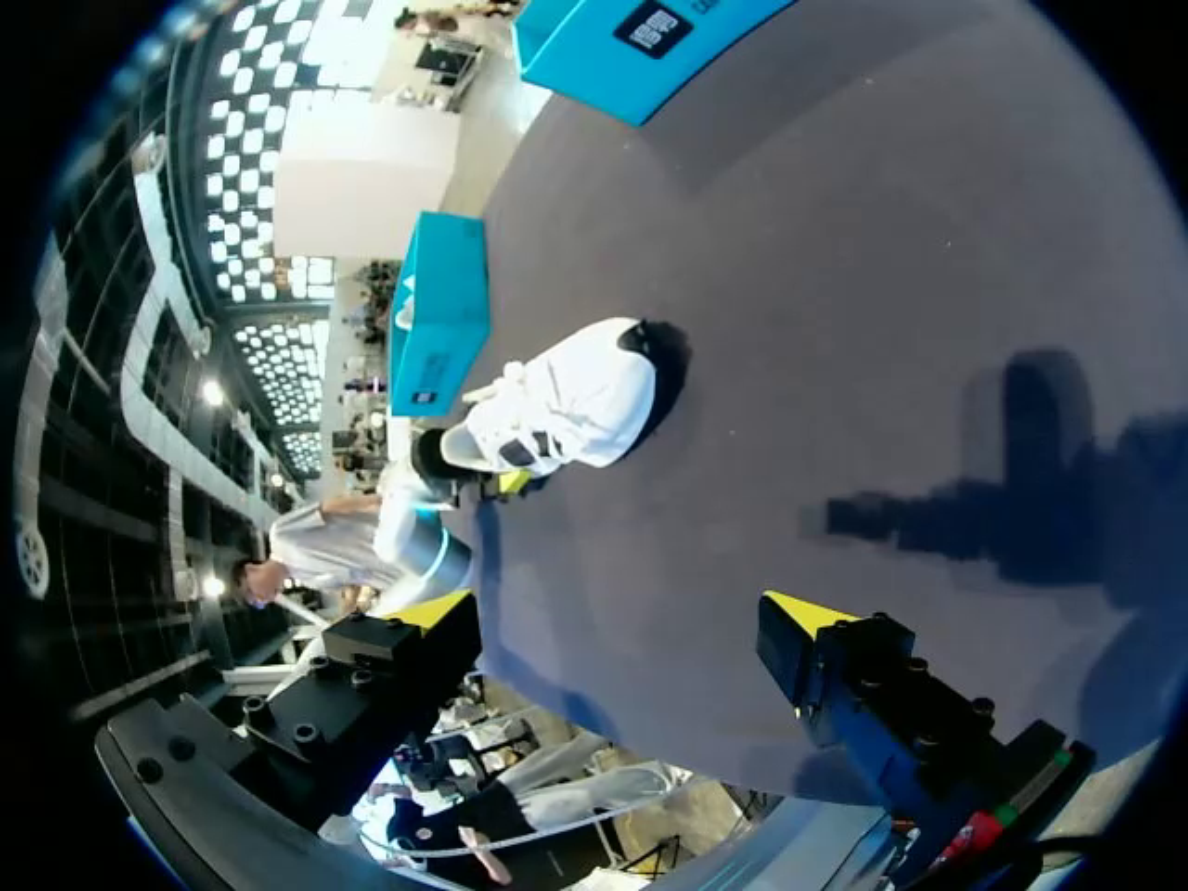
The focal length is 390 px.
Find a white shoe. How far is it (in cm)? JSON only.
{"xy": [576, 403], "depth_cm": 30.1}
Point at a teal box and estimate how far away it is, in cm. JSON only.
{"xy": [431, 357], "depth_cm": 63.0}
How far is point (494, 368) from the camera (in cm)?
60.0
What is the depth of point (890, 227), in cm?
15.6
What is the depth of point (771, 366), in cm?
23.6
